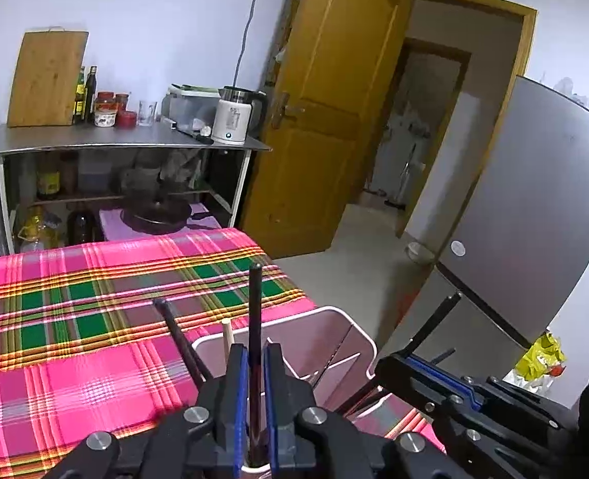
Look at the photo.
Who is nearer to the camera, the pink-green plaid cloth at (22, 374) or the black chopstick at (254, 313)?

The black chopstick.

